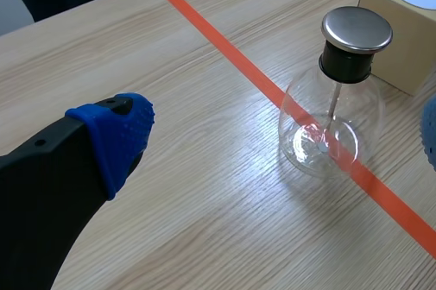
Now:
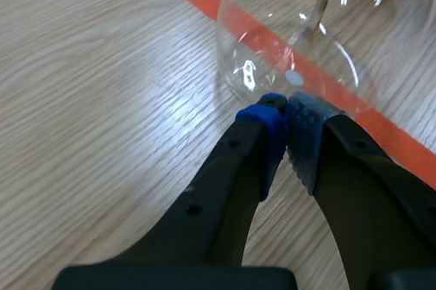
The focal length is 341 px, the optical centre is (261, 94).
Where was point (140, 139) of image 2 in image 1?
[238, 174]
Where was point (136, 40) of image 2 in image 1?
[239, 121]
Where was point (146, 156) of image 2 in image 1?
[241, 183]
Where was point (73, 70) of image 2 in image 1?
[209, 136]
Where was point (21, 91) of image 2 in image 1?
[186, 145]
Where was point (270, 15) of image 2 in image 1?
[312, 108]
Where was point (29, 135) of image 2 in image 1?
[190, 168]
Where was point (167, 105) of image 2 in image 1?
[252, 158]
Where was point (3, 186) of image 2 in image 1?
[180, 190]
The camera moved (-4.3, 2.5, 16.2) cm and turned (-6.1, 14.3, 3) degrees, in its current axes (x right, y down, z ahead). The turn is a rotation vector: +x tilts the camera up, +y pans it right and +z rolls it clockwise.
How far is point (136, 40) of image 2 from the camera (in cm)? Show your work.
In image 1: (239, 121)
Lens distortion: small
With the camera's turn undone = (239, 121) rotated by (6.1, -14.3, -3) degrees = (151, 88)
Disparity in y = 88 - 40 = 48 px
Pixels from centre = 88 - 94 = -6 px
Depth = (focal length × move down - pixels from centre × move ahead) / disparity = (341 × 2.5 - (-6) × 16.2) / 48 = (852.5 - (-97.2)) / 48 = 949.7 / 48 = 19.8 cm
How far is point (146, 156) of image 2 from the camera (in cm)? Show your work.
In image 1: (241, 183)
Lens distortion: small
With the camera's turn undone = (241, 183) rotated by (6.1, -14.3, -3) degrees = (158, 151)
Disparity in x = 158 - 146 = 12 px
Pixels from centre = 158 - 261 = -103 px
Depth = (focal length × move right - pixels from centre × move ahead) / disparity = (341 × (-4.3) - (-103) × 16.2) / 12 = (-1466.3 - (-1668.6)) / 12 = 202.3 / 12 = 16.9 cm
